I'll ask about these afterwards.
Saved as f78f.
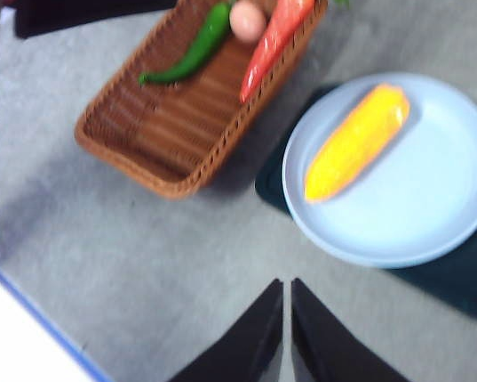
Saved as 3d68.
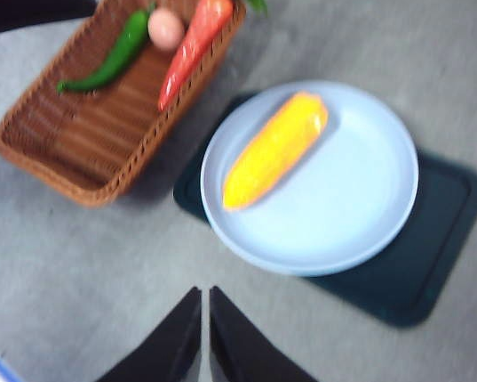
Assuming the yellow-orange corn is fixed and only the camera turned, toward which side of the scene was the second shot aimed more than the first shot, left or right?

right

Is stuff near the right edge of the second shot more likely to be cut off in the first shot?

yes

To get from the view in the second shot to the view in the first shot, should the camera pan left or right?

left

